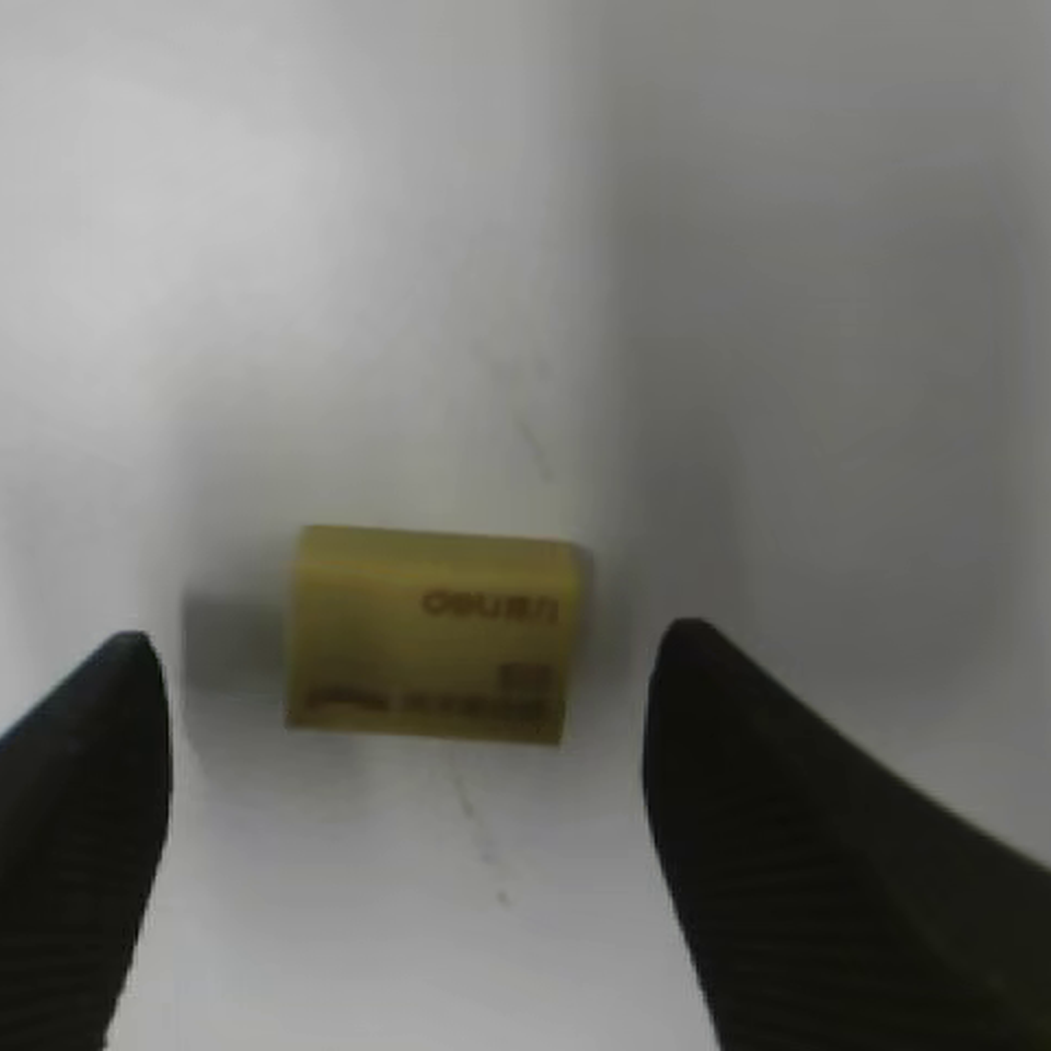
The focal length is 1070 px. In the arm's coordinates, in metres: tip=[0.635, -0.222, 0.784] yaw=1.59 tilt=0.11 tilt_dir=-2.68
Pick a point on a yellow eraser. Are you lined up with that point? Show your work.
Yellow eraser: at (425, 633)
Spot straight below the gripper: (412, 710)
Offset right in the picture: about 0.001 m
Offset up in the picture: about 0.011 m
Picture right, in the arm's axes = (cos(yaw), sin(yaw)) = (cos(1.59), sin(1.59)) = (-0.019, 1.000)
Picture up, in the arm's axes = (-sin(yaw), cos(yaw)) = (-1.000, -0.019)
Move = offset right * picture right + offset up * picture up = 0.001 * (-0.019, 1.000) + 0.011 * (-1.000, -0.019) = (-0.011, 0.001) m
New position = tip + move = (0.635, -0.222) + (-0.011, 0.001) = (0.624, -0.221) m
Distance to move = sqrt((-0.011)^2 + 0.001^2) = 0.011 m
Lined up (within 0.02 m)? 0.011 < 0.02, so yes
